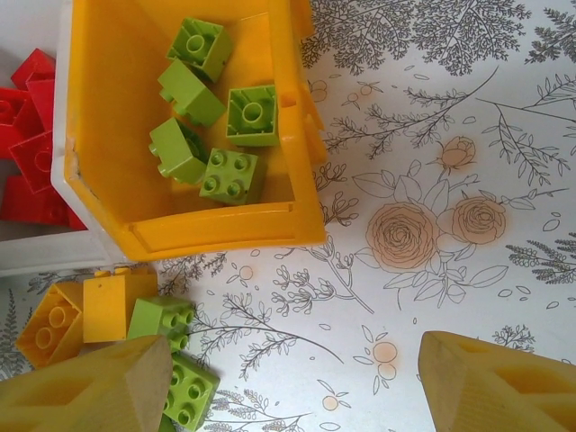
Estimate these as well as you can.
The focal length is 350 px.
### Up or down in the image: which way must the orange lego at (111, 294) move to reach the light green lego at (196, 103)?
Up.

### What should the robot do to move the orange-yellow bin at (158, 220) to where the light green lego at (196, 103) is? Give the distances along the camera's left/right, up/down and forward/back.
1.4cm to the right, then 7.2cm up, then 2.5cm forward.

### is a 1cm opening between the fingers too small for the light green lego at (196, 103)?
Yes.

